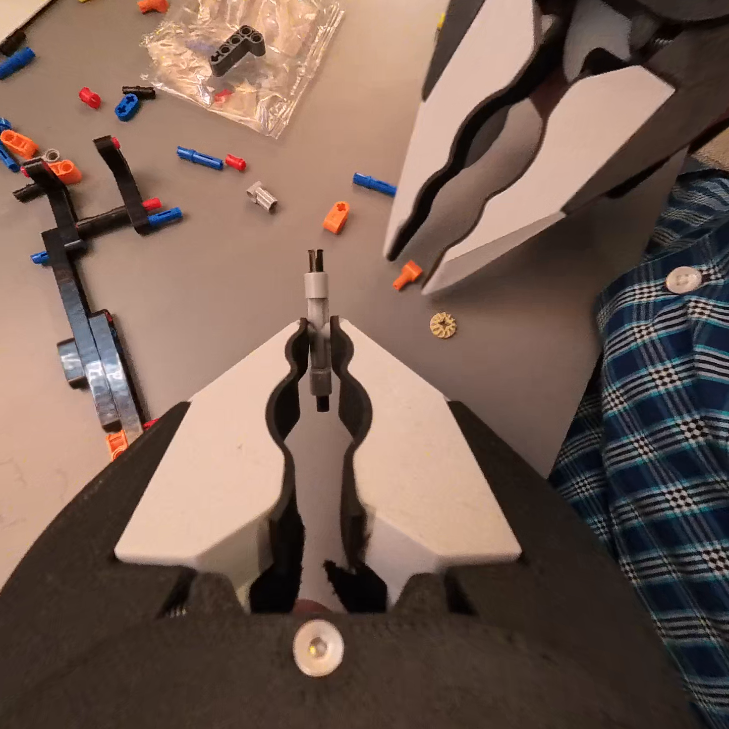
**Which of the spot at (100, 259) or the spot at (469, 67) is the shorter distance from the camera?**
the spot at (469, 67)

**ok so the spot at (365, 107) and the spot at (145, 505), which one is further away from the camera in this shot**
the spot at (365, 107)

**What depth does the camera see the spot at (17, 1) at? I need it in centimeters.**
20.7 cm

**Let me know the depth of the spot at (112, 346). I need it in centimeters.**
17.0 cm

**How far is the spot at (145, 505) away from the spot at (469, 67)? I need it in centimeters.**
17.2 cm

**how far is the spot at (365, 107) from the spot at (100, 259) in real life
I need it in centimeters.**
16.5 cm

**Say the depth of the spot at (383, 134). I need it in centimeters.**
22.9 cm

